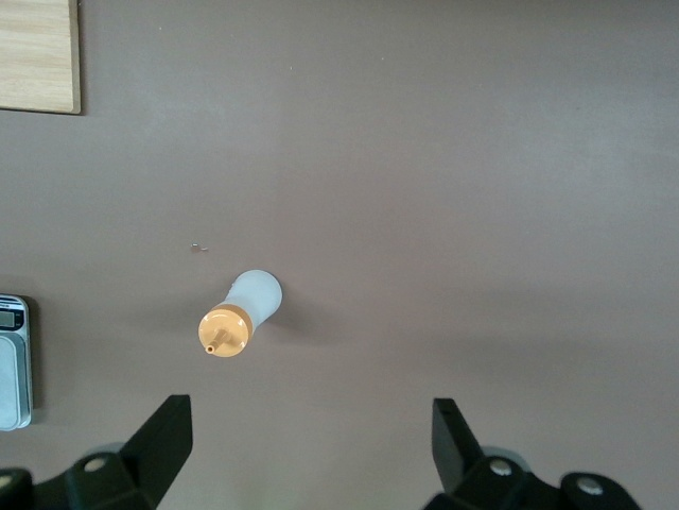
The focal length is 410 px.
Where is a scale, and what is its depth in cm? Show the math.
Location: (15, 342)
Edges: (15, 296), (15, 428)
Size in pixels = 428 - 296 = 132 px
True size: about 19.3 cm
Distance from the camera = focal length * true size / size in pixels = 410 * 19.3 / 132 = 59.9 cm
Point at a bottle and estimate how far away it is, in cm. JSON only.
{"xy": [227, 326], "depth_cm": 42.7}
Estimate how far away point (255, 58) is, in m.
0.529
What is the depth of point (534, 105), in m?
0.532
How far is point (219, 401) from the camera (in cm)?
61.7
